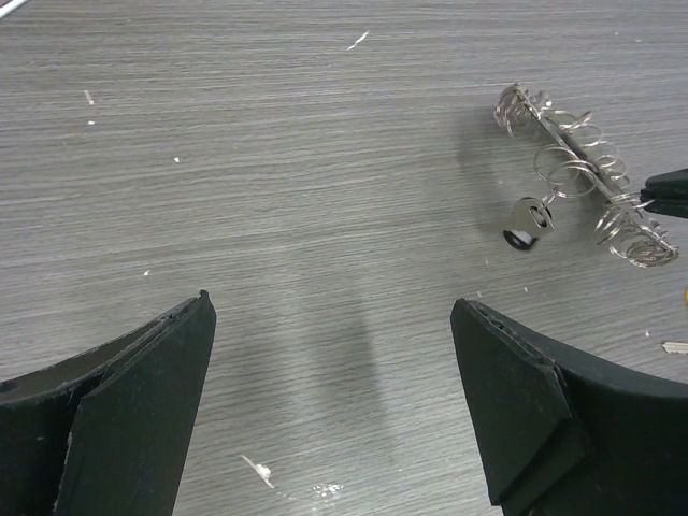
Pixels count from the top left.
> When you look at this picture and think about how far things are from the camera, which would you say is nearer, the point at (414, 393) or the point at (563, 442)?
In this photo, of the point at (414, 393) and the point at (563, 442), the one closer to the camera is the point at (563, 442).
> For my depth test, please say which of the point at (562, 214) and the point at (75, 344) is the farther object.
Between the point at (562, 214) and the point at (75, 344), the object deeper in the scene is the point at (562, 214).
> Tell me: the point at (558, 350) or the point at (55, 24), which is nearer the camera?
Checking the point at (558, 350) against the point at (55, 24), the one with less depth is the point at (558, 350).
